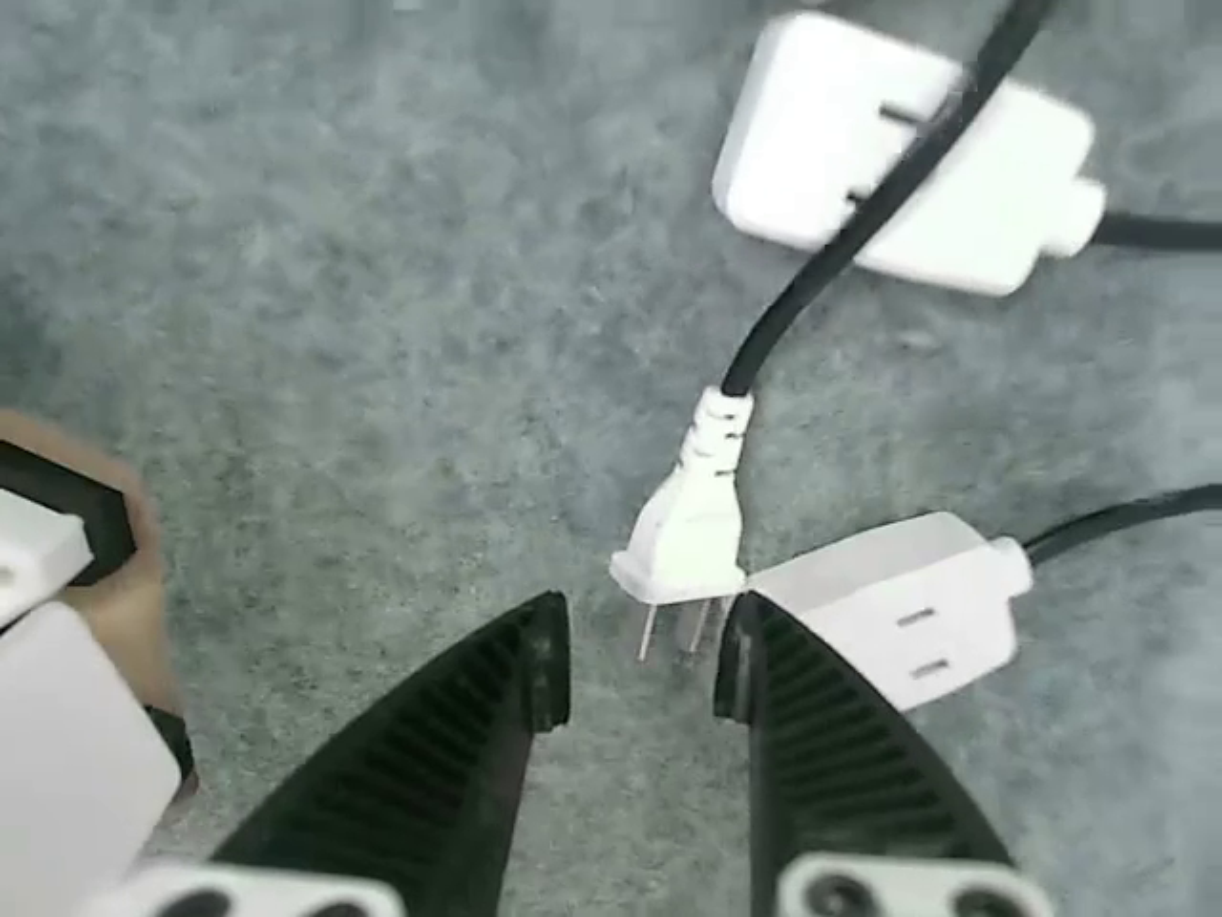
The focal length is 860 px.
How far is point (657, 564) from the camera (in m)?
0.162
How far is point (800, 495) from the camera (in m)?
0.170
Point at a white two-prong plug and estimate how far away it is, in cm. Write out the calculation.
Position in the image: (680, 554)
Endpoints: (648, 501), (738, 551)
Size in pixels = √((738 − 648)² + (551 − 501)²) = 103 px
Physical size ≈ 2.0 cm
Depth = focal length × physical size ÷ size in pixels = 860 × 2.0 ÷ 103 = 16.7 cm
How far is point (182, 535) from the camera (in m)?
0.165
